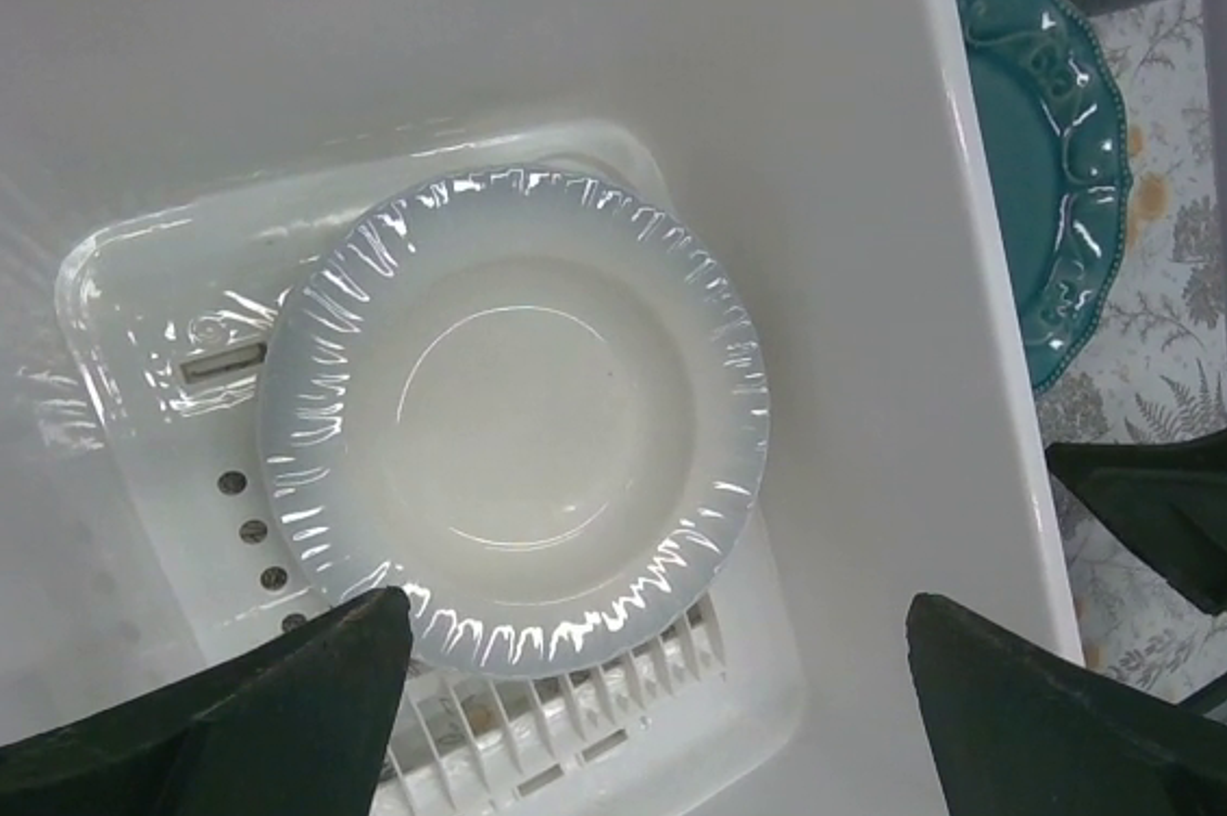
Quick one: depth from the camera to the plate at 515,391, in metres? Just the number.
0.328

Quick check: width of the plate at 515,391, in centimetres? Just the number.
18.3

